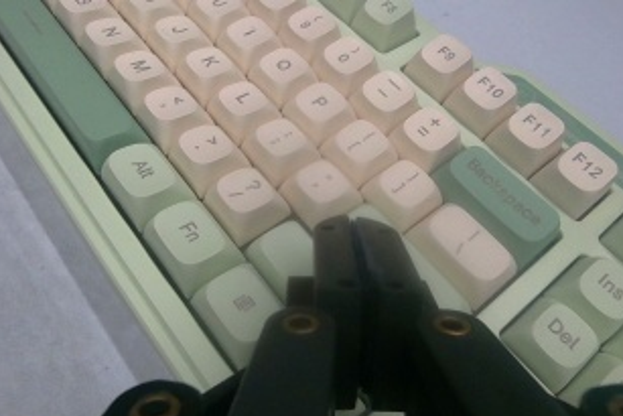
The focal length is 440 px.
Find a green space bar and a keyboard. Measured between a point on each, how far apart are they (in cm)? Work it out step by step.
Green space bar: at (102, 128), depth: about 12.2 cm
Keyboard: at (226, 120), depth: about 13.0 cm
Offset in the image plane: about 3.3 cm
Depth offset = 13.0 - 12.2 = 0.8 cm
Distance = sqrt(offset in the image plane^2 + depth offset^2) = sqrt(3.3^2 + 0.8^2) = 3.4 cm
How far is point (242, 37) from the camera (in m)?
0.14
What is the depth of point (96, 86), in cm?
12.9
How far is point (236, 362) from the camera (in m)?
0.10
